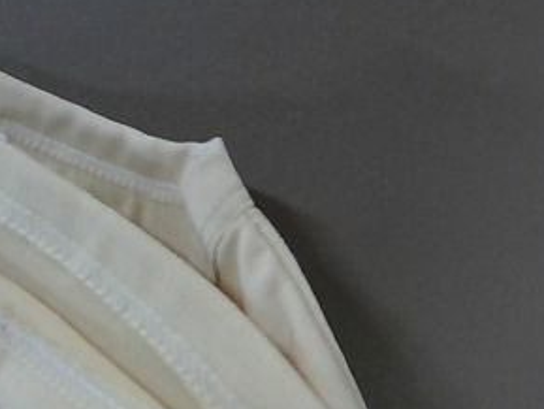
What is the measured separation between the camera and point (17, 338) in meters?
0.235

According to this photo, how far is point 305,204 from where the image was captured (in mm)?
244

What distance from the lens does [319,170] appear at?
24.3cm

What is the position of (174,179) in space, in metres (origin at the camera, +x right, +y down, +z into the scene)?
(-0.027, -0.007, 0.246)

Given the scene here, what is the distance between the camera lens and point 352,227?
0.799 ft

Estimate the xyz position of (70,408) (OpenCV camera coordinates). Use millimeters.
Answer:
(-53, 54, 234)

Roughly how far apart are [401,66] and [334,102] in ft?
0.069

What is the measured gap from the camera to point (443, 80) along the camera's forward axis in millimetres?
238

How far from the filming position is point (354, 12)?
23.9 centimetres

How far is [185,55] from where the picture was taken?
244mm

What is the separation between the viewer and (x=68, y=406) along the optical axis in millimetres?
234

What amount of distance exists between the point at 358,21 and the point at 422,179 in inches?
1.86

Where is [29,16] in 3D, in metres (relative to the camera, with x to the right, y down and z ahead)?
(-0.067, -0.052, 0.248)

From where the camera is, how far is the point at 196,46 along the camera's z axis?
24.4 cm

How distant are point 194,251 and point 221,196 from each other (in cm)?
1.7

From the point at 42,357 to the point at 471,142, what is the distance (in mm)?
129

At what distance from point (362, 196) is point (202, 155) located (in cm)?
4.6

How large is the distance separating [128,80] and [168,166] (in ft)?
0.087
